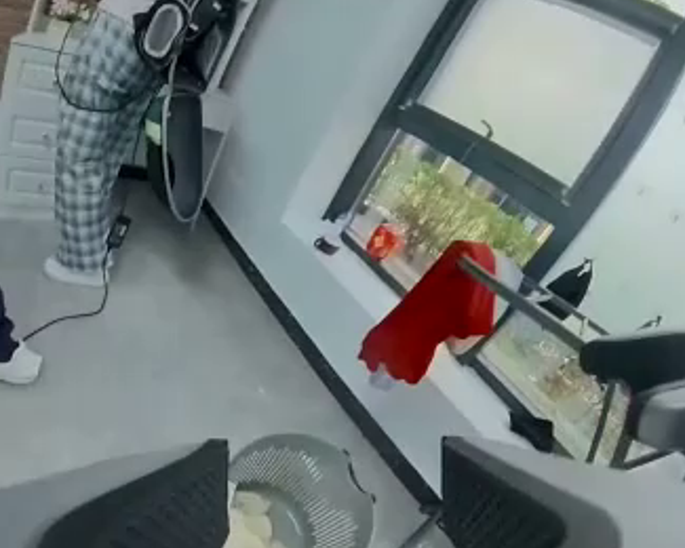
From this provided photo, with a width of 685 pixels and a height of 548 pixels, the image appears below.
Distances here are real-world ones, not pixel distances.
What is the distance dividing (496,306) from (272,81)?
61.59 inches

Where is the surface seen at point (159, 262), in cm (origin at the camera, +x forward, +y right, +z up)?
(138.2, -85.8, 5.9)

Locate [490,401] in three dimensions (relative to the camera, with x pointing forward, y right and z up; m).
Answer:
(1.054, 0.541, -0.466)

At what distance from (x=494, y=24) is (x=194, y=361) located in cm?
183.2

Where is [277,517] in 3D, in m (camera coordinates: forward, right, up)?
(0.653, -0.162, -0.594)

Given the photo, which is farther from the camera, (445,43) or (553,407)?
(445,43)

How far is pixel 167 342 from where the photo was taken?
105.7 cm

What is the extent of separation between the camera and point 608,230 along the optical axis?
91.8 centimetres

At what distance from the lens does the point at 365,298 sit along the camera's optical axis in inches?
48.13

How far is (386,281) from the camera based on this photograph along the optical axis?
1.435 m

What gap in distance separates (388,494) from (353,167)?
140.2cm

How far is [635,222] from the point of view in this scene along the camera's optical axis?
0.856 meters

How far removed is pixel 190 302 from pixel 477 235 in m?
1.228

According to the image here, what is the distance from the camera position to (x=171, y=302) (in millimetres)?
1224

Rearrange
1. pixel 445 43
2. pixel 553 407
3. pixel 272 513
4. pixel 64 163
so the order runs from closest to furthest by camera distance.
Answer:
pixel 272 513 < pixel 64 163 < pixel 553 407 < pixel 445 43

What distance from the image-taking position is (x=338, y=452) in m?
0.690

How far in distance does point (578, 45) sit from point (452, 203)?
82.8 cm

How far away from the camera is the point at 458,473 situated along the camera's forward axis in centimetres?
7.8

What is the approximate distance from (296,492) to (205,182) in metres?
1.505

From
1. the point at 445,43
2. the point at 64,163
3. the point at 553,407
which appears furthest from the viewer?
the point at 445,43

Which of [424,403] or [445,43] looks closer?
[424,403]

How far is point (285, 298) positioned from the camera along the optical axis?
1.437 meters
